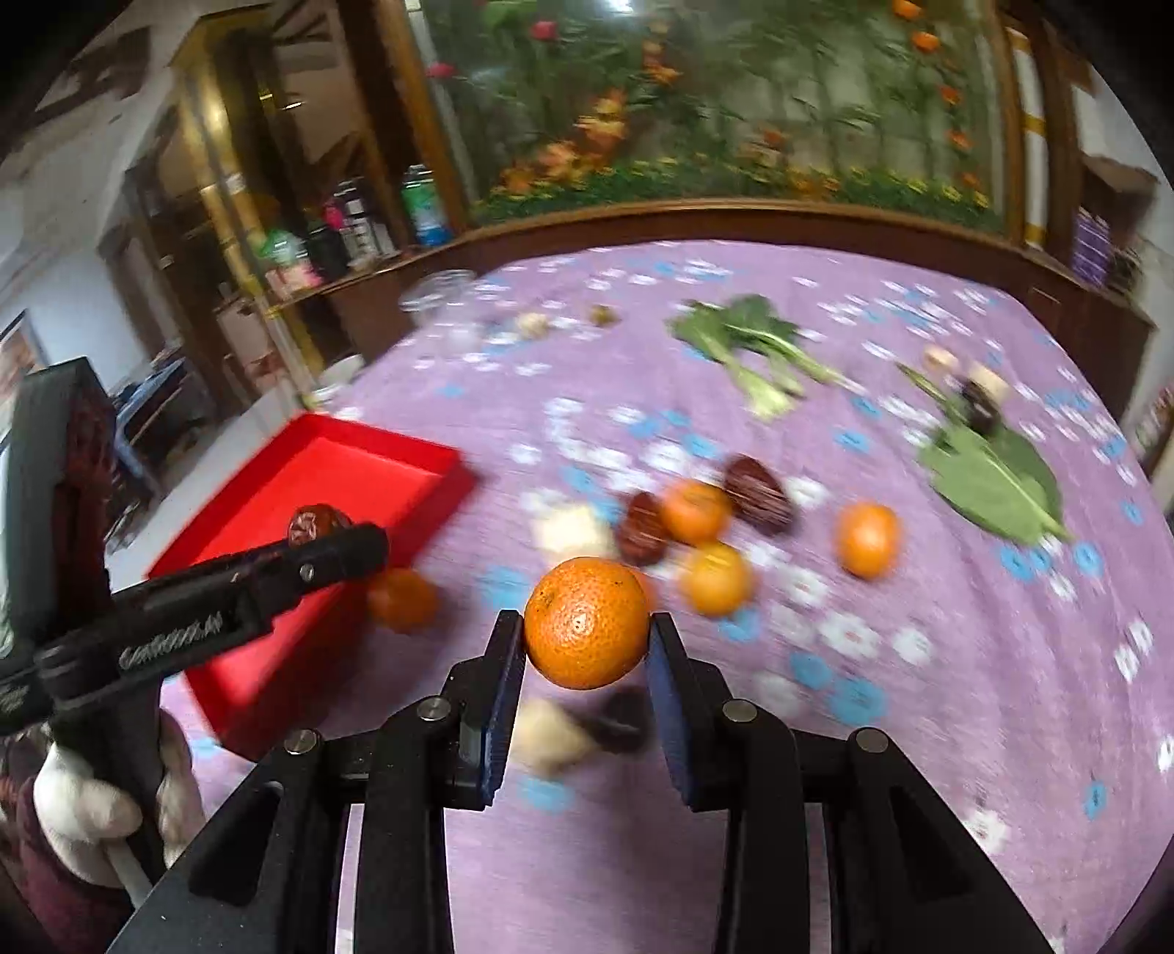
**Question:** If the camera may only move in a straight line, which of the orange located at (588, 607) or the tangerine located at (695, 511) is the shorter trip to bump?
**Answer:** The orange

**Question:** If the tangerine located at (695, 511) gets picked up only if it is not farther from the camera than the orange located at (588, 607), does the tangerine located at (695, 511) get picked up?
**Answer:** No

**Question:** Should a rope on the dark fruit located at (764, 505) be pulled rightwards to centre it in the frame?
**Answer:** No

